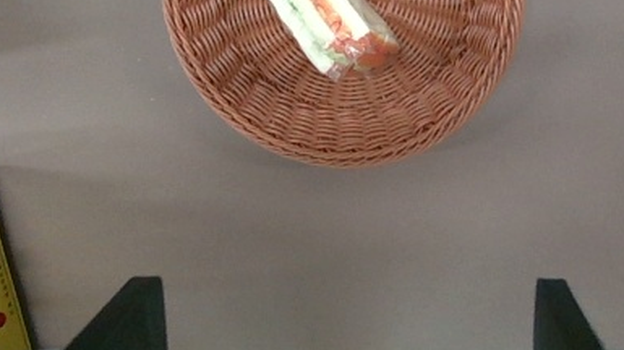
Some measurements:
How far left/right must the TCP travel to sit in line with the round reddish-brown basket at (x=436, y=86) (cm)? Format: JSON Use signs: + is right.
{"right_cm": 4.6}
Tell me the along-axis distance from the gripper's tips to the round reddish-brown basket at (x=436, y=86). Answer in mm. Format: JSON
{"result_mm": 399}
